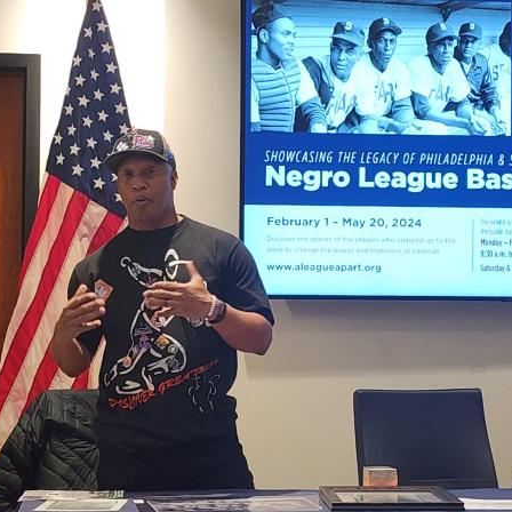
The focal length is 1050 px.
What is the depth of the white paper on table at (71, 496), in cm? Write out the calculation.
Endpoints: (20, 496), (124, 492)
Actual span ≈ 25.4 cm
Span in the image = √((124 - 20)² + (496 - 492)²) = 104 px
Distance = focal length × actual span / span in the image = 1050 × 25.4 / 104 = 256.4 cm
